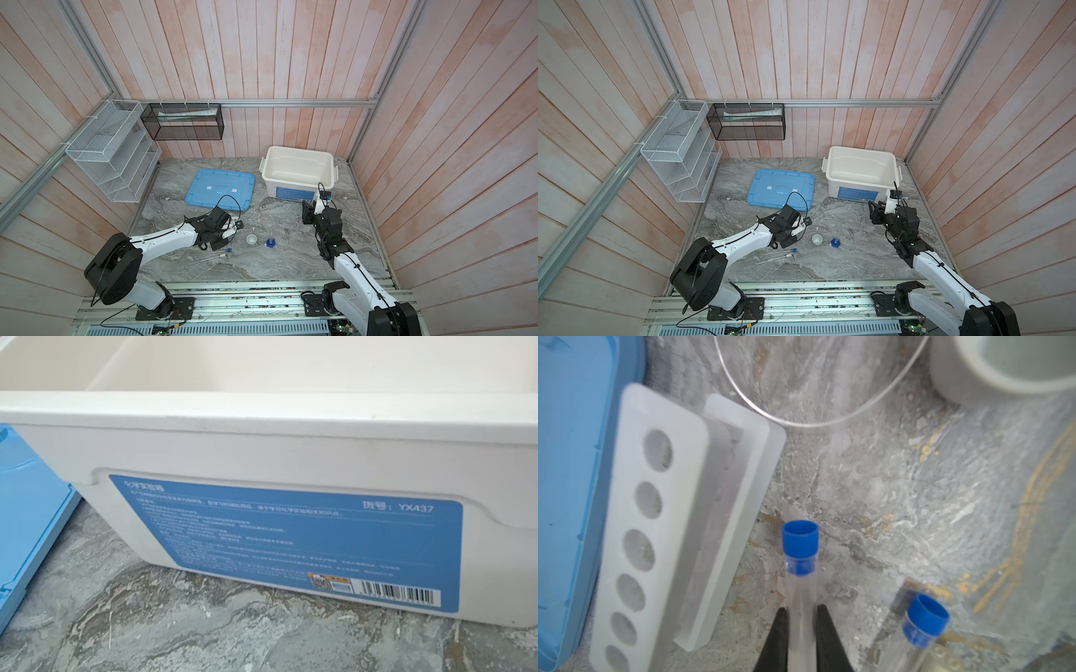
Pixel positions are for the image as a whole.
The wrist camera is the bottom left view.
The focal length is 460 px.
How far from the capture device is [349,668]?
278 mm

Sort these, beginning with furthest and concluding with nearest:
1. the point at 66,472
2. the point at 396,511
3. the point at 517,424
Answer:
the point at 66,472 → the point at 396,511 → the point at 517,424

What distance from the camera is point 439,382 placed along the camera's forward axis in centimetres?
37.1

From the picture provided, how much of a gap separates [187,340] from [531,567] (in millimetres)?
311

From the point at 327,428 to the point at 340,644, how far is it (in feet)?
0.55

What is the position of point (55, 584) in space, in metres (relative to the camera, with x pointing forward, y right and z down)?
(0.371, -0.167, 0.056)

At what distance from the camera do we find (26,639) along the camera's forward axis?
0.35m

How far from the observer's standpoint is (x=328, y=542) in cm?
23.9

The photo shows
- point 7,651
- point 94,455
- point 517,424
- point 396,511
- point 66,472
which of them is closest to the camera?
point 517,424

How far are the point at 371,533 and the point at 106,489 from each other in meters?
0.15

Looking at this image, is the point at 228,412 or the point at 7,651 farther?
the point at 7,651

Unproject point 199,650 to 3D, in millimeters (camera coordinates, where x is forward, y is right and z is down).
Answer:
(309, -45, 85)

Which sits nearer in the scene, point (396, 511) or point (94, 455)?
point (396, 511)

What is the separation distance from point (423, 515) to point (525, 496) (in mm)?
41

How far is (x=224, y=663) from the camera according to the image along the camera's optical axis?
0.30 metres

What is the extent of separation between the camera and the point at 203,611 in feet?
1.06

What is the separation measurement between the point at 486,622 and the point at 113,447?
0.711 ft

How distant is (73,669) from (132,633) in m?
0.04

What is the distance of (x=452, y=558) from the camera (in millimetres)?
218

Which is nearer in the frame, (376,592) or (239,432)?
(239,432)

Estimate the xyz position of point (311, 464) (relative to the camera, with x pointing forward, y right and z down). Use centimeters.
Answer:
(18.8, 1.7, -1.6)

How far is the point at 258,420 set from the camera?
16.3 centimetres

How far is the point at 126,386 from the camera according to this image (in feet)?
1.10
